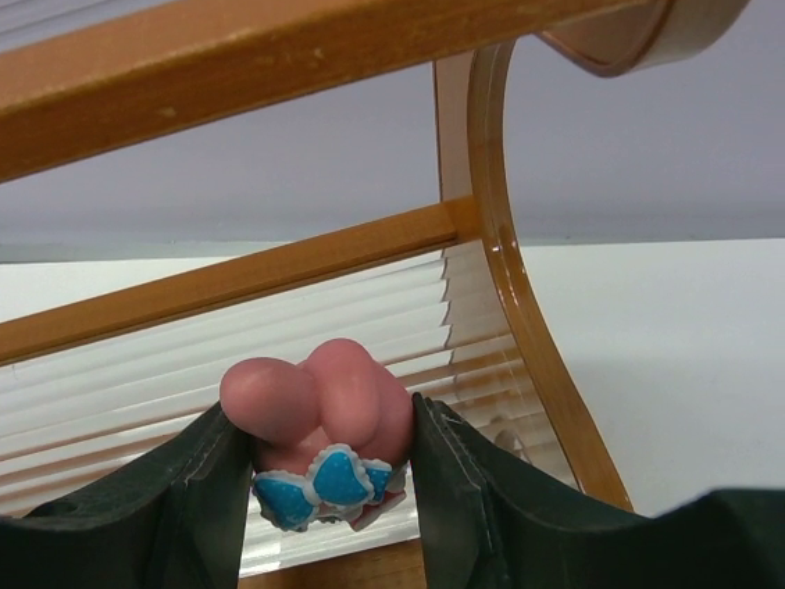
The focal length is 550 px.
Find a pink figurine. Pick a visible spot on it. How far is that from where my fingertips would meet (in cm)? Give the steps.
Where the fingertips would meet: at (326, 390), depth: about 14.9 cm
Pink figurine: at (329, 417), depth: about 11.6 cm
Forward = object depth - fingertip depth = 11.6 - 14.9 = -3.3 cm
Right of the fingertips: about 0.1 cm
Down from the fingertips: about 0.2 cm
Straight-line distance = sqrt(forward^2 + right^2 + down^2) = sqrt((-3.3)^2 + 0.1^2 + 0.2^2) = 3.3 cm
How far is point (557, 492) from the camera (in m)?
0.081
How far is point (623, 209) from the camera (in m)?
0.384
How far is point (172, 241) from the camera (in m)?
0.495
